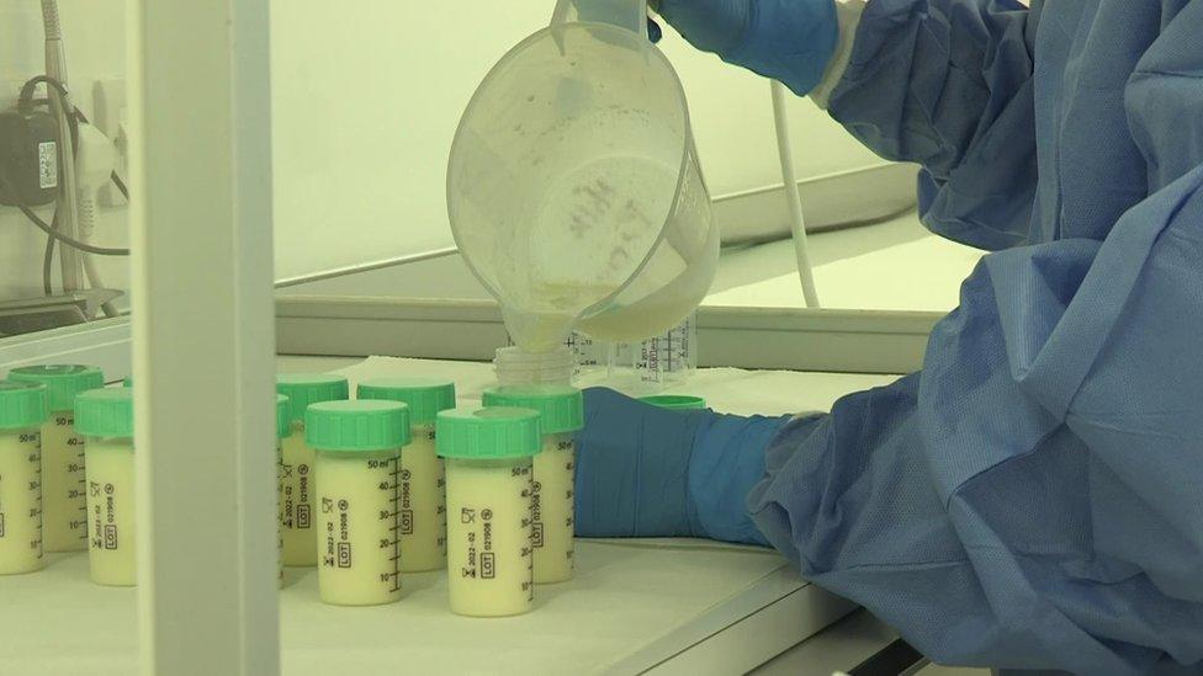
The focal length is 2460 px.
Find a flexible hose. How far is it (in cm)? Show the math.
Location: (794, 196)
Endpoints: (774, 80), (811, 307)
Size in pixels = sqrt((811 - 774)^2 + (307 - 80)^2) = 230 px
Physical size: about 15.5 cm
Depth = focal length * physical size / size in pixels = 2460 * 15.5 / 230 = 165.8 cm
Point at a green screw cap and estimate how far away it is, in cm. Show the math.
Location: (488, 434)
Endpoints: (435, 434), (541, 432)
Size in pixels = sqrt((541 - 435)^2 + (434 - 432)^2) = 106 px
Physical size: about 4.0 cm
Depth = focal length * physical size / size in pixels = 2460 * 4.0 / 106 = 92.8 cm
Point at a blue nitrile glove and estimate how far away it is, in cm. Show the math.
Location: (667, 469)
Endpoints: (578, 464), (763, 477)
Size in pixels = sqrt((763 - 578)^2 + (477 - 464)^2) = 185 px
Physical size: about 8.2 cm
Depth = focal length * physical size / size in pixels = 2460 * 8.2 / 185 = 109.0 cm
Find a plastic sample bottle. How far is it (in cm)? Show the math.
Location: (489, 509)
Endpoints: (487, 410), (489, 615)
Size in pixels = sqrt((489 - 487)^2 + (615 - 410)^2) = 205 px
Physical size: about 7.8 cm
Depth = focal length * physical size / size in pixels = 2460 * 7.8 / 205 = 93.6 cm
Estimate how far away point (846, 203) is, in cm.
194.4
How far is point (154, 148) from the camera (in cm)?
73.7
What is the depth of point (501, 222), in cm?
109.7
